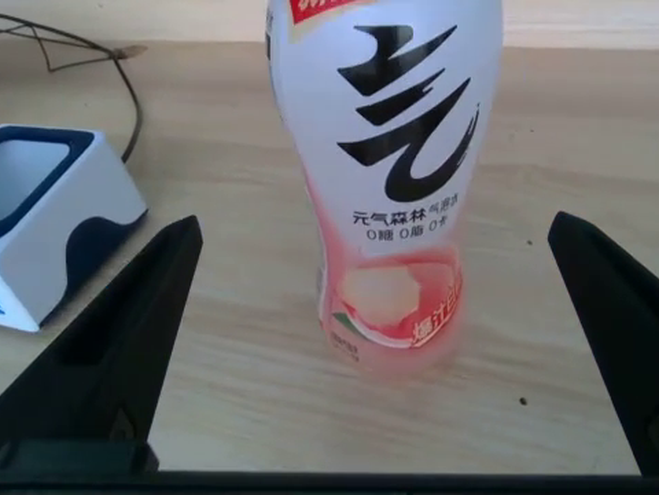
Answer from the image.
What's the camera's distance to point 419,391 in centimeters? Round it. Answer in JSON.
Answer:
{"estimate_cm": 20}
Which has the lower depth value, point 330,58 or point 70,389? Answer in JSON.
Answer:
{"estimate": "point 70,389"}
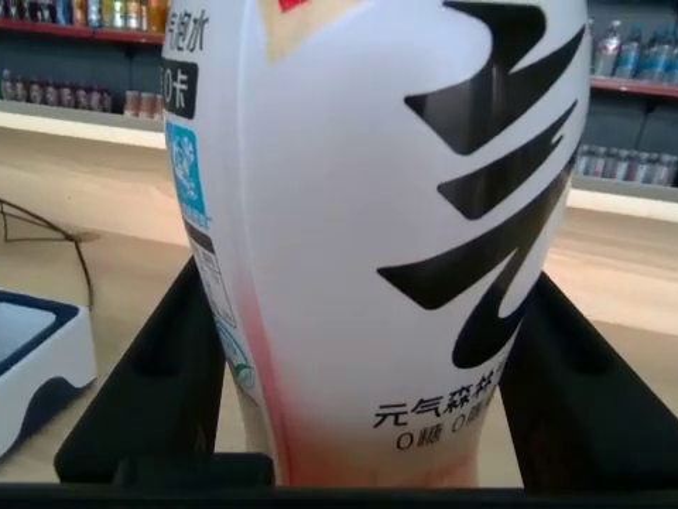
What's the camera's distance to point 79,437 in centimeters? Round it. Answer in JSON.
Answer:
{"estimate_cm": 7}
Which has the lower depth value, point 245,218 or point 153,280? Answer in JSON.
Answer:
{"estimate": "point 245,218"}
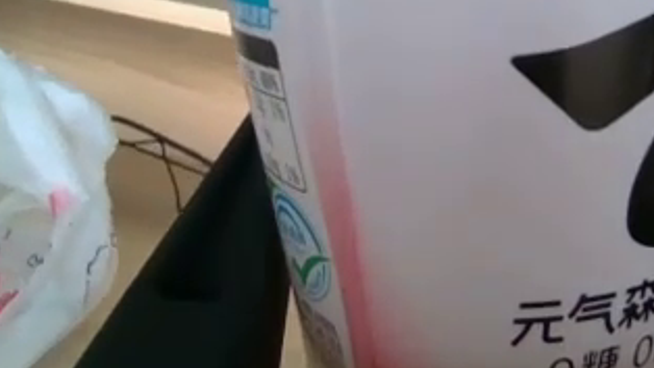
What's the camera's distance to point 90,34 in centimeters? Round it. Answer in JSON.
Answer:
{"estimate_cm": 68}
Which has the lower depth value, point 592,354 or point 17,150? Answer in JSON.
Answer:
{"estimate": "point 592,354"}
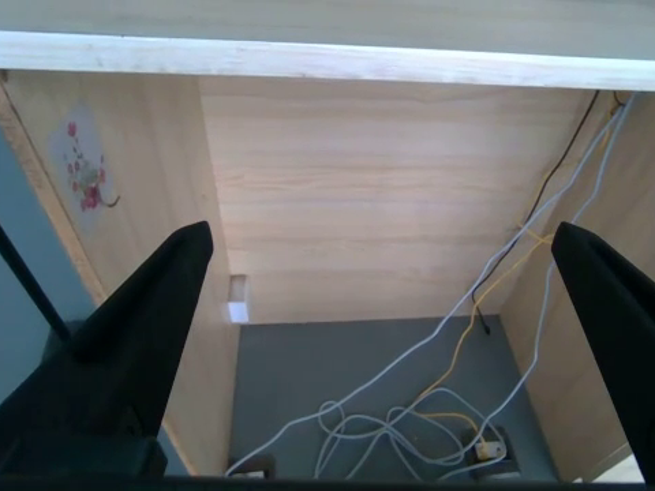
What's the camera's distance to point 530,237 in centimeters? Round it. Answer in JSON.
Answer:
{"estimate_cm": 107}
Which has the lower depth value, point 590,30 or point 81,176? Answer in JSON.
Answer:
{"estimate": "point 590,30"}
